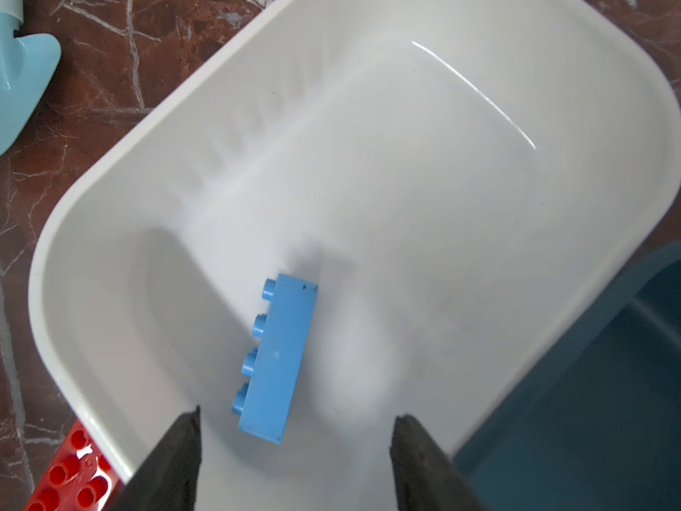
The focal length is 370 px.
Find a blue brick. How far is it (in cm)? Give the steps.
Location: (281, 328)
Endpoints: (251, 352), (300, 364)
Span in pixels = √((300 - 251)² + (364 - 352)²) = 50 px
Actual span ≈ 2.2 cm
Distance = focal length · actual span / span in pixels = 370 · 2.2 / 50 = 16.3 cm
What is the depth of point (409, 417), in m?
0.088
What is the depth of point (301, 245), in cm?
20.0
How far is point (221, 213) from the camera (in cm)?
20.5
